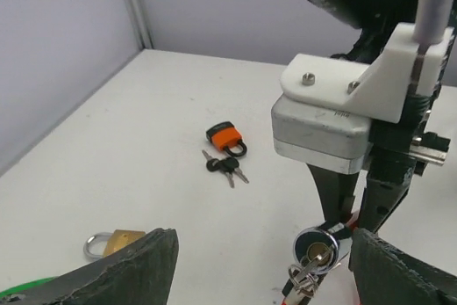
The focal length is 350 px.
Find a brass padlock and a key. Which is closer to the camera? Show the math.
Brass padlock: at (117, 239), depth ≈ 42.4 cm
Key: at (231, 163), depth ≈ 51.3 cm
Depths: 42.4 < 51.3
Answer: brass padlock
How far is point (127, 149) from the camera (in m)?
0.560
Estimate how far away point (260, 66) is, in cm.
71.7
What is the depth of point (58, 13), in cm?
60.0
